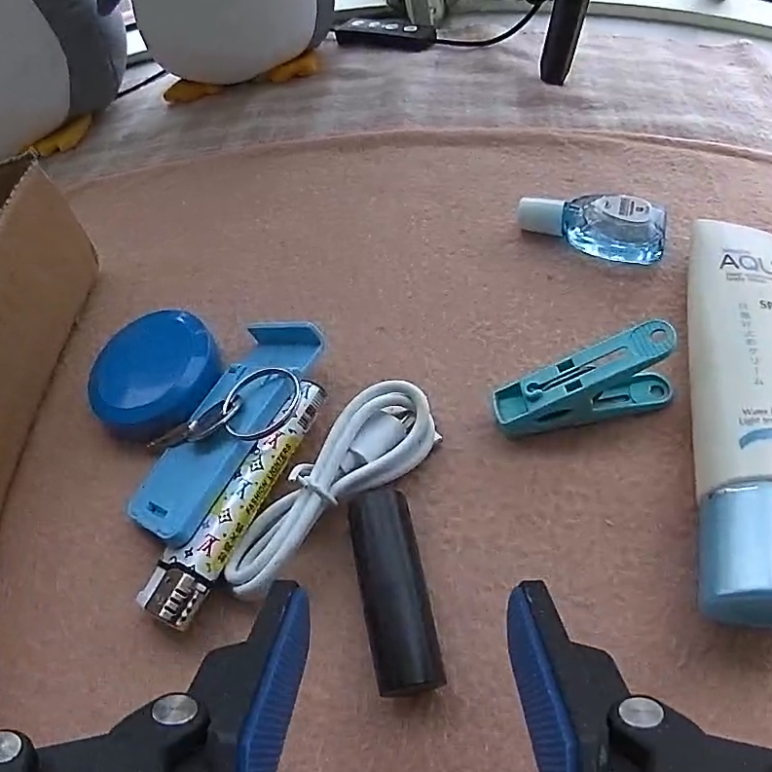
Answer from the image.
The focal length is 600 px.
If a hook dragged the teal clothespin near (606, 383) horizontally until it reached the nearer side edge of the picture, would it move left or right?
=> right
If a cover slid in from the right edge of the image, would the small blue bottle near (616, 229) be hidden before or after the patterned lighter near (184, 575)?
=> before
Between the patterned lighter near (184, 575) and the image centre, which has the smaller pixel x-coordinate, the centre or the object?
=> the object
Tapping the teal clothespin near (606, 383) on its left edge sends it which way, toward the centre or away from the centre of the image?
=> away from the centre
